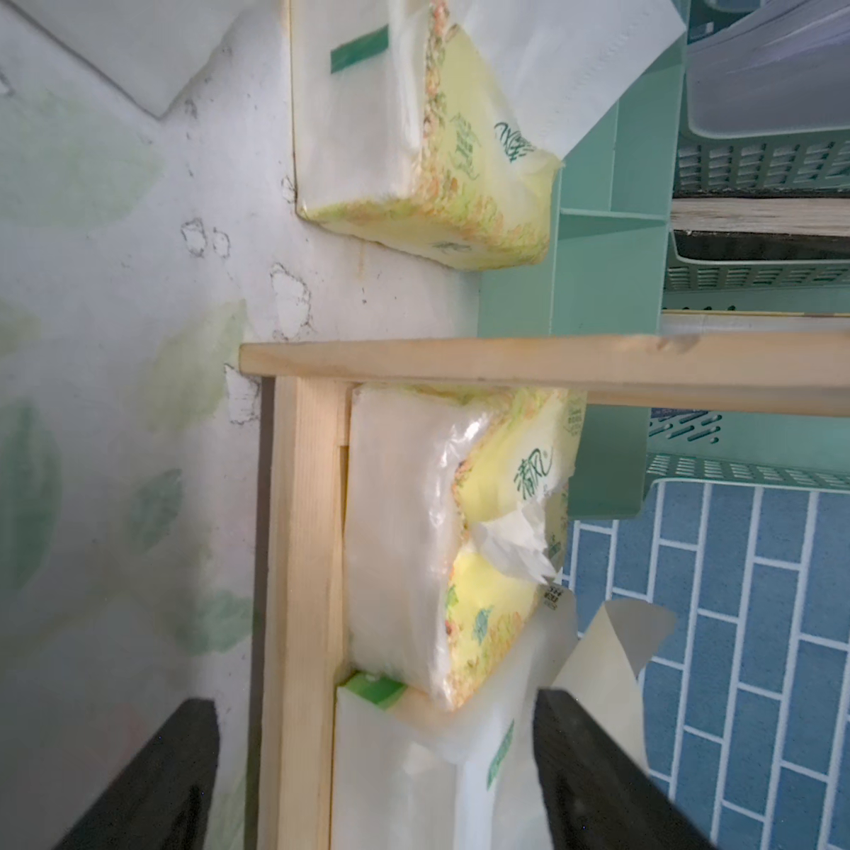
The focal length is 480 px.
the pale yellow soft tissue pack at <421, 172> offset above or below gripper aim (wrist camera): 9.1 cm up
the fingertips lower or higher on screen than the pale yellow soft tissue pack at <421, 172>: lower
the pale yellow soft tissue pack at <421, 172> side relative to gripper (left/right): right
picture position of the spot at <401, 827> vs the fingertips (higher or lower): lower
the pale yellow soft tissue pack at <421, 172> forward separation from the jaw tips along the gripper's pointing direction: 8.9 cm
